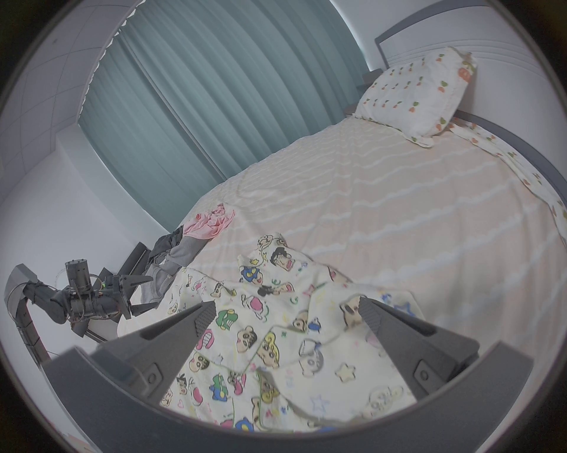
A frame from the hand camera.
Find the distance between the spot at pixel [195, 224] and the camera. Roughly 62.8 centimetres
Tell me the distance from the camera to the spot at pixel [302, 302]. Roughly 19.9 centimetres
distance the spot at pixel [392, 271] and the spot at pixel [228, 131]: Roughly 155.1 centimetres
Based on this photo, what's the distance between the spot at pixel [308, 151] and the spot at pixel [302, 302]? Roughly 72.8 centimetres
